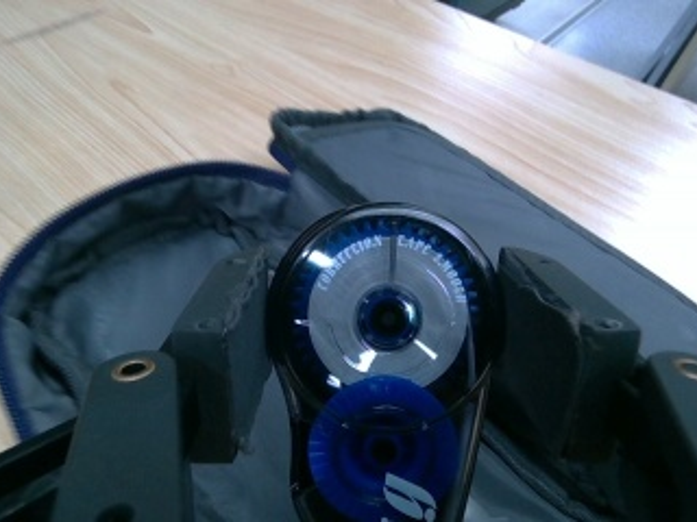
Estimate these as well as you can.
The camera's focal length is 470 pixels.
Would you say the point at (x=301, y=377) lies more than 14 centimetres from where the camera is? No.
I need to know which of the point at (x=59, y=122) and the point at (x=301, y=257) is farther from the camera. The point at (x=59, y=122) is further.
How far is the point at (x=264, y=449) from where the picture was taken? I'd say 15.1 centimetres.
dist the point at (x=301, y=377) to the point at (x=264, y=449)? That's roughly 7.3 centimetres.
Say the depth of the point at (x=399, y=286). Close to 9.2 centimetres.
